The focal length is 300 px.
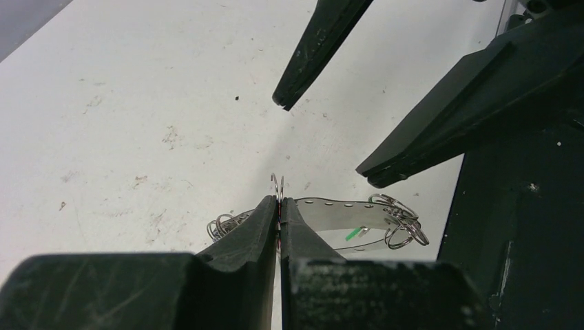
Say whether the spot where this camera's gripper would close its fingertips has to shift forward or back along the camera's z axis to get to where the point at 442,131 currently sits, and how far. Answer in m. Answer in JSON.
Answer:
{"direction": "back", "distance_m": 0.056}

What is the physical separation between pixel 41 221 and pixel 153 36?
320 mm

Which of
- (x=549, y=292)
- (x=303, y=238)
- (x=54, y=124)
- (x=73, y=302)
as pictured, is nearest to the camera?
(x=73, y=302)

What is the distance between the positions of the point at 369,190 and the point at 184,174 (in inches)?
8.86

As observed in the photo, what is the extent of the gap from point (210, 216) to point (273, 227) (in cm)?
24.6

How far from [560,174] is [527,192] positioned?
1.91 inches

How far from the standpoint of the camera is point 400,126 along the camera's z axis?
117 millimetres

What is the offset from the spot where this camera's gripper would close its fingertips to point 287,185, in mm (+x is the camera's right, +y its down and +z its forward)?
(2, 3, 205)

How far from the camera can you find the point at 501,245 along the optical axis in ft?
1.009

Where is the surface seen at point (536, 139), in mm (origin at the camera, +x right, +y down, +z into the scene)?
(299, -35, 357)

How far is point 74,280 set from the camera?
0.104 feet

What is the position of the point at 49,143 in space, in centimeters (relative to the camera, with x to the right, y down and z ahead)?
(-33.1, -3.5, 40.6)

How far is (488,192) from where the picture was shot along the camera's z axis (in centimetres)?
33.4

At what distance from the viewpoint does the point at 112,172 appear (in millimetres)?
379

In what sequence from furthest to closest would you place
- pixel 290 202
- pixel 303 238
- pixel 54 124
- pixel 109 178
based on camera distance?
pixel 54 124
pixel 109 178
pixel 290 202
pixel 303 238

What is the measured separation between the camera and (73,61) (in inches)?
18.70

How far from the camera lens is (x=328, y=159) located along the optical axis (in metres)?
0.367

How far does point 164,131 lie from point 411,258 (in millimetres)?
342

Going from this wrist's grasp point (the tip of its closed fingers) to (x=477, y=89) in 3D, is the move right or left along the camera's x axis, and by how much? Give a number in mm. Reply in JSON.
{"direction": "right", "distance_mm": 64}

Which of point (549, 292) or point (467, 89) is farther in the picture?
point (549, 292)

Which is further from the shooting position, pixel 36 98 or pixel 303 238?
pixel 36 98

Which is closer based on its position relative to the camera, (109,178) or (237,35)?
(109,178)

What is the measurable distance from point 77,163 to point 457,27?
1.903ft

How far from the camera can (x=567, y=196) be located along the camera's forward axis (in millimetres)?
324

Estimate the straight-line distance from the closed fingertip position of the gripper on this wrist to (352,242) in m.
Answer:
0.195

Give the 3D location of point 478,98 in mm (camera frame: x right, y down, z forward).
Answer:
(57, -21, 89)

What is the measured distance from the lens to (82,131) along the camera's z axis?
0.411 meters
